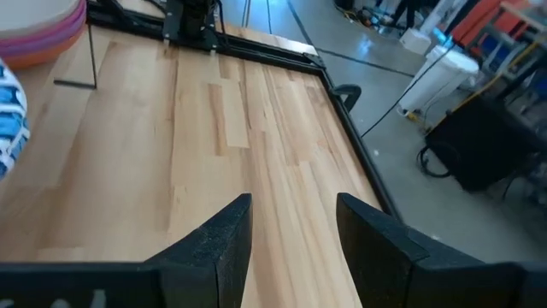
From the viewpoint of this photo, the point at column 267, row 145 is two feet away.
From the lens, the point at column 345, row 79 is about nine feet away.
The camera is separated from the point at column 527, row 204 by eight feet.
